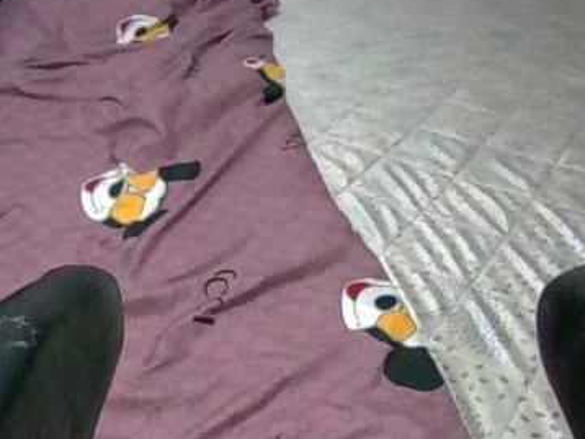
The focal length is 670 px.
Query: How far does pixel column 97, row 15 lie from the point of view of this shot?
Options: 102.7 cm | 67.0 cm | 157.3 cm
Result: 102.7 cm
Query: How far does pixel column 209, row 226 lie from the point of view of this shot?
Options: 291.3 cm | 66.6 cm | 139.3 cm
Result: 66.6 cm
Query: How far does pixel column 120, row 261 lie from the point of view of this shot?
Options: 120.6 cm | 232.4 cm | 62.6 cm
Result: 62.6 cm
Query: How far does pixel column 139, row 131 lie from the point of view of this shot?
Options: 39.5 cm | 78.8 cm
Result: 78.8 cm
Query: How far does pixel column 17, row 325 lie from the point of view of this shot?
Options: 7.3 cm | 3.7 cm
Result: 7.3 cm
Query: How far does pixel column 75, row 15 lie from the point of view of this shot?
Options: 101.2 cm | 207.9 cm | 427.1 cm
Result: 101.2 cm
